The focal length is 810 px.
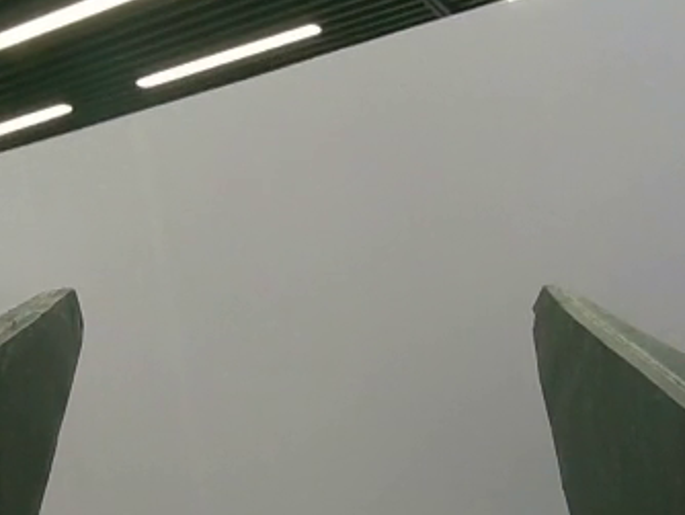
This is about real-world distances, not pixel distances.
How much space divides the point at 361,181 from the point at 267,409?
284 mm

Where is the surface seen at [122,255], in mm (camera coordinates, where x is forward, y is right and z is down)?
(1003, -277, -3)

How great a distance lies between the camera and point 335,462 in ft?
3.000

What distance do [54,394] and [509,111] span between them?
2.506ft

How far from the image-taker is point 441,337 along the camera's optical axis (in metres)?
0.871

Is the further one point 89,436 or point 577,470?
point 89,436

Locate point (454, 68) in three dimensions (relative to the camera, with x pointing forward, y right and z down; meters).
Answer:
(0.863, 0.120, -0.204)

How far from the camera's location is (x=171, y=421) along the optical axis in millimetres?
984

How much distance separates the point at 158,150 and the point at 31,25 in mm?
2838

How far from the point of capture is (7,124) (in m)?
4.306

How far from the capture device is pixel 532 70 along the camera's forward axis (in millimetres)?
835

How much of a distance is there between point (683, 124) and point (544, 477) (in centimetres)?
37.6

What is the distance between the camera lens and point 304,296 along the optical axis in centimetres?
92.3

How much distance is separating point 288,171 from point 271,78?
111mm

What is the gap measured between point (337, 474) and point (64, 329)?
809 mm

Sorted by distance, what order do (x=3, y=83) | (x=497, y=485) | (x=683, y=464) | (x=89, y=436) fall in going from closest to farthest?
(x=683, y=464)
(x=497, y=485)
(x=89, y=436)
(x=3, y=83)

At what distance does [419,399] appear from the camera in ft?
2.888

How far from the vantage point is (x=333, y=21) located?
12.792 feet

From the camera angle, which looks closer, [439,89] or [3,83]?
[439,89]

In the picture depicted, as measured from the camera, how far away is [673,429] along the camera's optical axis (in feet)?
0.309

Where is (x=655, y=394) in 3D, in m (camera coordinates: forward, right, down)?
(0.099, 0.037, 0.016)

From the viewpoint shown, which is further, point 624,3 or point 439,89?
point 439,89

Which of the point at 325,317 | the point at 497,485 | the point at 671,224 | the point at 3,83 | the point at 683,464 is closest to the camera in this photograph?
the point at 683,464
